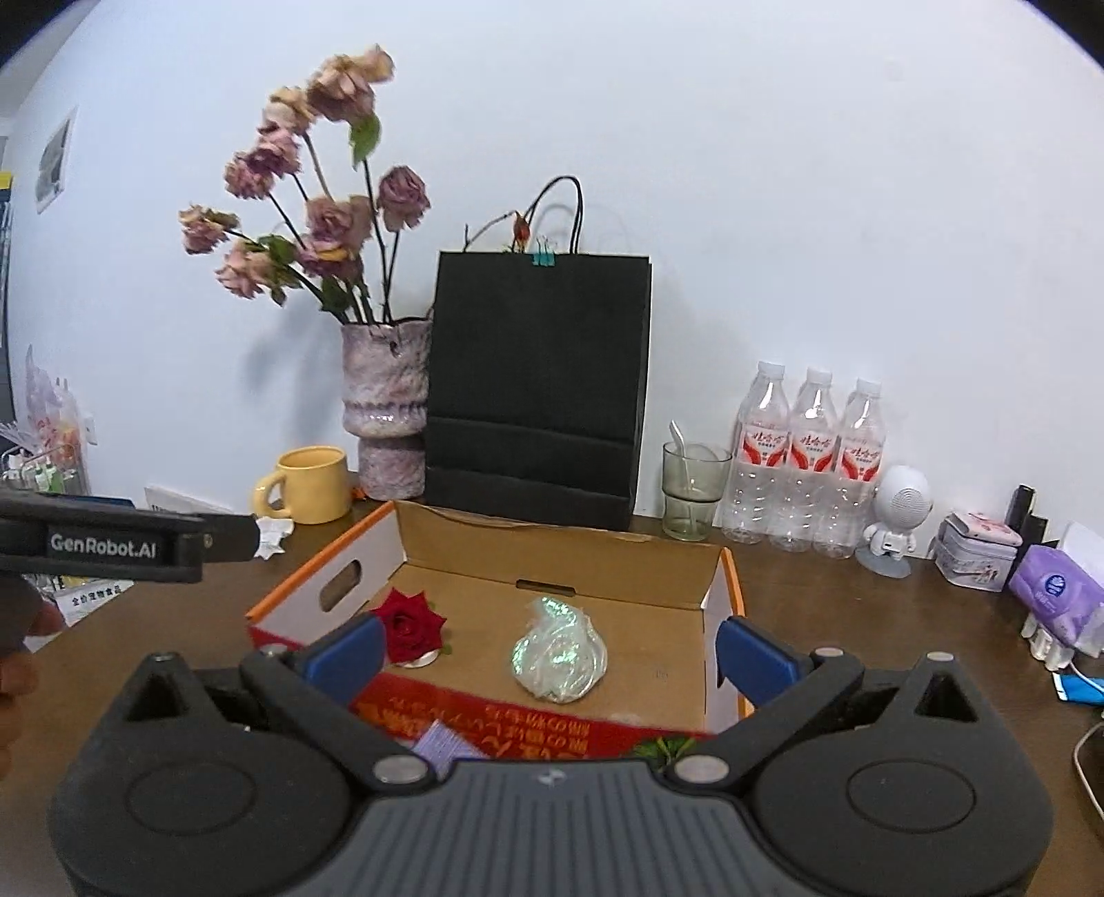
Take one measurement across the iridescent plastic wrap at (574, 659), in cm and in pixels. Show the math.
Real span ≈ 6.5 cm
Edge pixels: (522, 638), (604, 672)
Span in the image = √((604 - 522)² + (672 - 638)²) = 89 px
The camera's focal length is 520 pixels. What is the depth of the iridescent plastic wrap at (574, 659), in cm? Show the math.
Depth = focal length · real span / span in the image = 520 · 6.5 / 89 = 38.0 cm
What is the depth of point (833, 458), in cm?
55.7
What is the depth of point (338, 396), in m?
0.791
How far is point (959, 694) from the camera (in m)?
0.063
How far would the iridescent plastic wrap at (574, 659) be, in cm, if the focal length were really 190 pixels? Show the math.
Depth = focal length · real span / span in the image = 190 · 6.5 / 89 = 13.9 cm
